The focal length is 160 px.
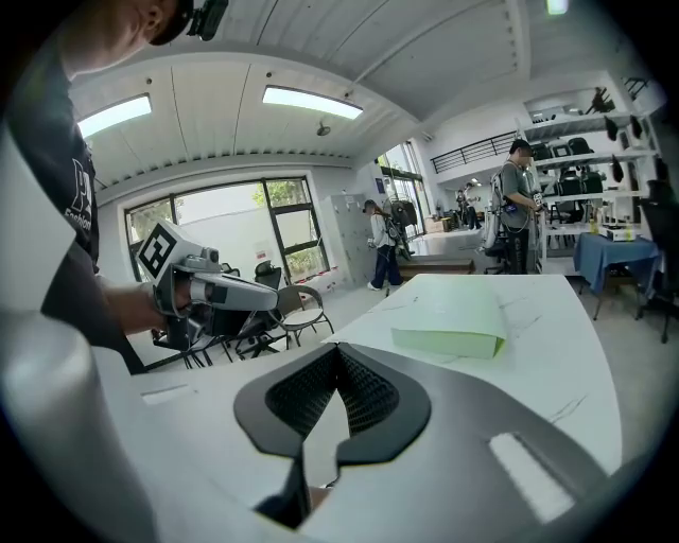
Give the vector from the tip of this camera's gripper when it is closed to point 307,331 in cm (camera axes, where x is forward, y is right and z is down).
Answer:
(188.1, -41.6, 80.6)

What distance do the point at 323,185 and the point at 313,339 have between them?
2972 mm

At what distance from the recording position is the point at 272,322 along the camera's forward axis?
58.75 inches

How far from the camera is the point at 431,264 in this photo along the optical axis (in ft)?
8.745

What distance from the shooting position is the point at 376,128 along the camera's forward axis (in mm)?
2411

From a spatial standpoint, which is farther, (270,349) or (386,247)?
(386,247)

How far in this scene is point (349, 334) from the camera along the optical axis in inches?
19.56

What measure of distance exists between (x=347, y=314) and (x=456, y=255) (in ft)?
7.587

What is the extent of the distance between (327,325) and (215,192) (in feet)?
9.780

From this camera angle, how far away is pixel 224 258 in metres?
2.470

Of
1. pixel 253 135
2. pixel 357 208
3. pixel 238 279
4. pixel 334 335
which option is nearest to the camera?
pixel 238 279

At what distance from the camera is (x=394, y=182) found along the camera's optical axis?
15.577 ft

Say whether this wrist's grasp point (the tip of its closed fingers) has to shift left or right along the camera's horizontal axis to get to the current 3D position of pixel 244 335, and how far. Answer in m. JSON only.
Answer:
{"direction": "left", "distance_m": 0.901}

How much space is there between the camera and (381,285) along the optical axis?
2.781 metres

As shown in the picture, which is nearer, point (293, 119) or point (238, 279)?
point (238, 279)

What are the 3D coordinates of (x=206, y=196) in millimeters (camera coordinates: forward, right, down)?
(2234, -2370, -1235)

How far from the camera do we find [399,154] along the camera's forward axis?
195.44 inches

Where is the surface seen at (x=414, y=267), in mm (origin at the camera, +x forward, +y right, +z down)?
(2908, 1438, 35)

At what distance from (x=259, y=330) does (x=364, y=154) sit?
394.5 centimetres

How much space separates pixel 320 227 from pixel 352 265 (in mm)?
1097

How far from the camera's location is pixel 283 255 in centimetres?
298.9

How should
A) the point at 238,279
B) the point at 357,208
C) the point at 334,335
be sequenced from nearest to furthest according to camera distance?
the point at 238,279 → the point at 334,335 → the point at 357,208

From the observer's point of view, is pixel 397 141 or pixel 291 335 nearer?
pixel 291 335

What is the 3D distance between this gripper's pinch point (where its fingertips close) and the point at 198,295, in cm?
16.1

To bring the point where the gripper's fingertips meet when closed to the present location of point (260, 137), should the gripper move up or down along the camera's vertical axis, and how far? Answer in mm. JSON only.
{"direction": "up", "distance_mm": 2027}

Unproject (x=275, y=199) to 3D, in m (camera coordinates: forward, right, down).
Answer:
(2.917, -1.269, -1.310)

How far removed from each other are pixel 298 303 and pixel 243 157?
8.507 feet
